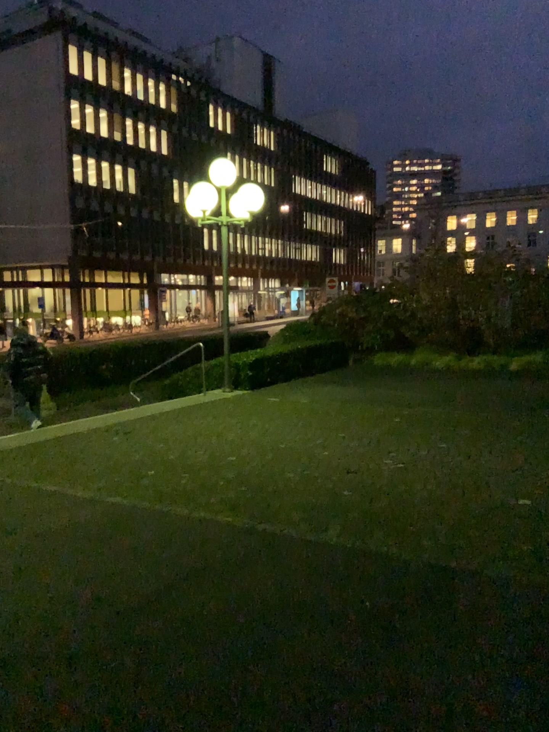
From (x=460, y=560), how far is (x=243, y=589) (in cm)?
135

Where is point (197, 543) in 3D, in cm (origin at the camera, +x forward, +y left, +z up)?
(412, 51, -125)

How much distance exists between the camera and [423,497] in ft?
15.9

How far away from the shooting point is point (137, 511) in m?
4.77

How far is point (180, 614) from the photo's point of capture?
3.19m

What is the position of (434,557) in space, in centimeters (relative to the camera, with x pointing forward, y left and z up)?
(379, -100, -124)

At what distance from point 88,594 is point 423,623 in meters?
1.83

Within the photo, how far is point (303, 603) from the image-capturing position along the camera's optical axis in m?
3.27

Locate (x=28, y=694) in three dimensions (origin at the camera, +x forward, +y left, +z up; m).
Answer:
(2.56, 1.03, -1.41)

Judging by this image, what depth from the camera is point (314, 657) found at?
9.11 ft

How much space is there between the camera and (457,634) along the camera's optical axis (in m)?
2.91

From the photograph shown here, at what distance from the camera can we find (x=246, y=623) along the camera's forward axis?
308 centimetres

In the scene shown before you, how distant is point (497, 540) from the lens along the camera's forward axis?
4.03 meters

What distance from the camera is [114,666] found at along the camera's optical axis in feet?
9.02
